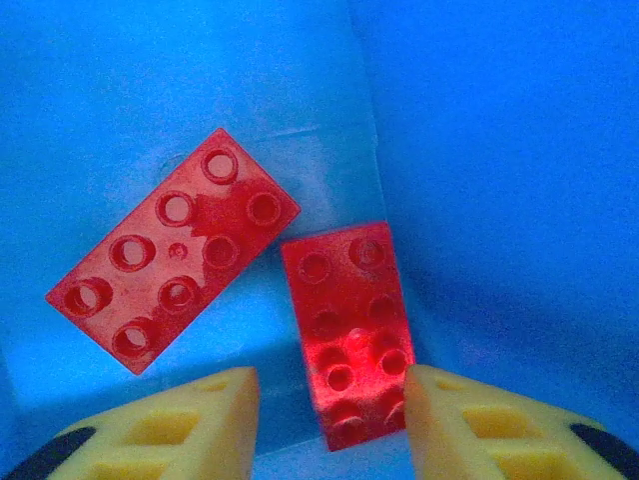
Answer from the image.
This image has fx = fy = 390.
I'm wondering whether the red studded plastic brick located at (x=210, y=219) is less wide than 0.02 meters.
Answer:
no
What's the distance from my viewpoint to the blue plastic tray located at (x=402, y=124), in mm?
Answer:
113 millimeters.
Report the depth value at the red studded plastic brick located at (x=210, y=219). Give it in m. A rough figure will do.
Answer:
Depth: 0.10 meters.
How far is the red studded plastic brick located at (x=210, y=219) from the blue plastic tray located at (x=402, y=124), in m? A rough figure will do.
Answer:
0.06 meters or so.
